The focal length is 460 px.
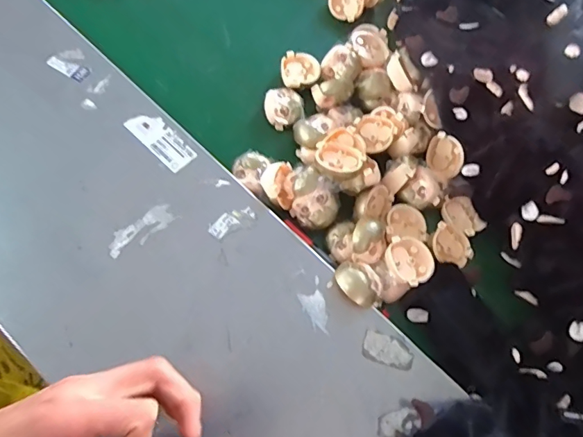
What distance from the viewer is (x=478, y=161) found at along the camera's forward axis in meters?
0.477

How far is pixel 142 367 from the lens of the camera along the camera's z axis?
11.95 inches

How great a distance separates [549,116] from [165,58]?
441 millimetres

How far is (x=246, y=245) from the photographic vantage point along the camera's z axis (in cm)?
45.4

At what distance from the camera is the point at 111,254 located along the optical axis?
17.26 inches

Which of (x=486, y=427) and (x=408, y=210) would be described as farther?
(x=408, y=210)

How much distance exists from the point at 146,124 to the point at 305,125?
6.70 inches

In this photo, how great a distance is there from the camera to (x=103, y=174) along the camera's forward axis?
0.468 meters

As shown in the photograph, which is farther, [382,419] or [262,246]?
[262,246]

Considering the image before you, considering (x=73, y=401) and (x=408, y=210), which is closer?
(x=73, y=401)

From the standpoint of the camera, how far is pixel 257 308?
428 mm

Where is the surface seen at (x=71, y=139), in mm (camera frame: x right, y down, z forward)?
(-224, -81, 477)

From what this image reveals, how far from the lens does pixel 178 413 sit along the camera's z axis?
0.994 feet

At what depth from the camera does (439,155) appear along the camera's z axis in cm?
52.6

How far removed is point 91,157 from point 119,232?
89mm

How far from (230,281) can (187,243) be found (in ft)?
0.184

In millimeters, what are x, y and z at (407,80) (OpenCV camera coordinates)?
(136, -162, 522)

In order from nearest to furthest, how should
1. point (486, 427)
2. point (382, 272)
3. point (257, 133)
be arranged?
1. point (486, 427)
2. point (382, 272)
3. point (257, 133)

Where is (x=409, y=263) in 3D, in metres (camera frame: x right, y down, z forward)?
(0.119, 0.045, 0.456)

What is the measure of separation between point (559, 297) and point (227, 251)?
0.327m

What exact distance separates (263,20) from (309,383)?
0.441m

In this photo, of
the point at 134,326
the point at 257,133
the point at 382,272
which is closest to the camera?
the point at 134,326

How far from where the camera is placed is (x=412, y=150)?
0.512 m
